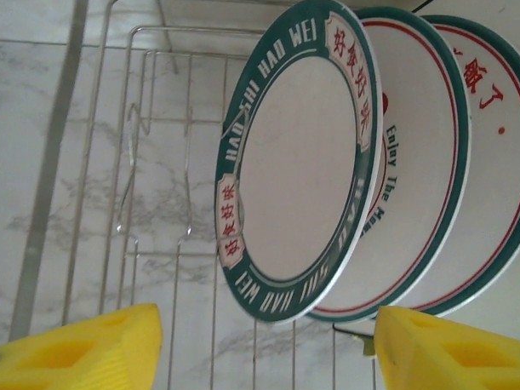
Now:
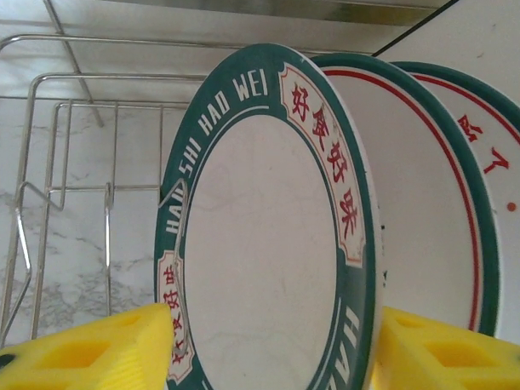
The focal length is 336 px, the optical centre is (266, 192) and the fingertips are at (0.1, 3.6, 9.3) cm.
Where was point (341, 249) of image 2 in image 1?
[359, 143]
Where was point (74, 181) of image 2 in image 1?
[156, 115]
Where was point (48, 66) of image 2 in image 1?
[141, 20]
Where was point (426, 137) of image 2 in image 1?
[434, 70]
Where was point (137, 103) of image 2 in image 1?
[206, 54]
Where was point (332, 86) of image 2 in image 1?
[361, 26]
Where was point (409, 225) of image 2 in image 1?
[416, 141]
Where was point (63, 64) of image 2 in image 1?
[152, 18]
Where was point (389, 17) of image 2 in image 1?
out of view
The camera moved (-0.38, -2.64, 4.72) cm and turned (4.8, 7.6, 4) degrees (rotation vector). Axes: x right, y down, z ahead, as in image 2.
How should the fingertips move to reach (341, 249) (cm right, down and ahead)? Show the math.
Match in image 1: (359, 143)
Lens distortion: small
With the camera's turn undone = (359, 143) rotated by (-4.8, -7.6, -4) degrees = (309, 168)
Disparity in y = 168 - 249 = -81 px
Pixels from centre = 168 - 192 = -24 px
Depth = (focal length * move down - pixels from centre * move ahead) / disparity = (336 * (-2.64) - (-24) * 4.72) / (-81) = (-887.04 - (-113.28)) / (-81) = -773.76 / (-81) = 9.6 cm
Right of the camera = (x - centre x) * depth / focal length = (341 - 266) * 9.6 / 336 = 2.1 cm
Down from the camera = (y - centre y) * depth / focal length = (249 - 192) * 9.6 / 336 = 1.6 cm
From the fingertips = (right, down, depth) - fingertips = (2.1, 1.6, 9.6) - (0.1, 3.6, 9.3) = (2.0, -2.0, 0.3) cm
Between the fingers? maybe
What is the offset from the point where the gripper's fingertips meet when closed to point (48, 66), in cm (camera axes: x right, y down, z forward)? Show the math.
Match in image 1: (141, 20)
Lens distortion: small
With the camera's turn undone = (141, 20) rotated by (-4.8, -7.6, -4) degrees = (82, 56)
Disparity in x = 82 - 48 = 34 px
Pixels from centre = 82 - 266 = -184 px
Depth = (focal length * move right - pixels from centre * move ahead) / disparity = (336 * (-0.38) - (-184) * 4.72) / 34 = (-127.68 - (-868.48)) / 34 = 740.8 / 34 = 21.8 cm
Right of the camera ≈ -14.3 cm
Down from the camera ≈ -8.3 cm
From the fingertips = (right, down, depth) - fingertips = (-14.3, -8.3, 21.8) - (0.1, 3.6, 9.3) = (-14.4, -11.9, 12.5) cm
Between the fingers? no
